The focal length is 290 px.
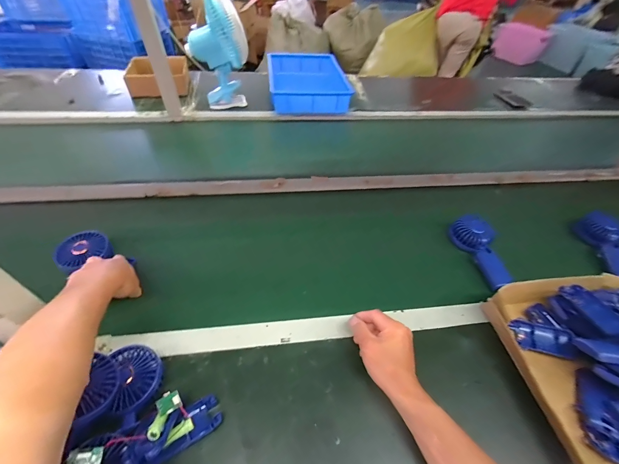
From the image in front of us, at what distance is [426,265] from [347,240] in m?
0.186

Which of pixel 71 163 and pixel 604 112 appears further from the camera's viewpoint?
pixel 604 112

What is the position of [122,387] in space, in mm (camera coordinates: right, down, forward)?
(-245, 204, 380)

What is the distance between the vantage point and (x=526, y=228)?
83.2cm

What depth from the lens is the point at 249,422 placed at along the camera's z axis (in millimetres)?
395

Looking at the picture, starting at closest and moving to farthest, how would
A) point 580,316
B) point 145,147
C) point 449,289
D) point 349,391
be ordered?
point 349,391 → point 580,316 → point 449,289 → point 145,147

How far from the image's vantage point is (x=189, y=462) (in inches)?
14.08

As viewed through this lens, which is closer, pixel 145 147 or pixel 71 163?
pixel 71 163

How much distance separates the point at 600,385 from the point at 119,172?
1.246 meters

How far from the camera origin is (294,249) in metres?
0.670

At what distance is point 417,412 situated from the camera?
0.368m

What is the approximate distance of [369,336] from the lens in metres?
0.422

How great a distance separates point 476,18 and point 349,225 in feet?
7.258

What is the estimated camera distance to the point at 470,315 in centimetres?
52.4

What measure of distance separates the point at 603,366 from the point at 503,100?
1.331 meters

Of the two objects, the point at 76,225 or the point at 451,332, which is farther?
the point at 76,225

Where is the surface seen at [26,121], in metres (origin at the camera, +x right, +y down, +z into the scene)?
(-0.803, -0.315, 0.823)

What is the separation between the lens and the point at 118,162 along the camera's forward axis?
3.091ft

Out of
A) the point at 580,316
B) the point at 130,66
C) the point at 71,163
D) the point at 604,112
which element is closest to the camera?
the point at 580,316

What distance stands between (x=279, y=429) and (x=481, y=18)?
8.802 ft

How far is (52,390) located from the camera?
0.230m

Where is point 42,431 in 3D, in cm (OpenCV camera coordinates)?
(-19.1, 14.2, 20.7)

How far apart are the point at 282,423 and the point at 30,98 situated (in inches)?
53.85
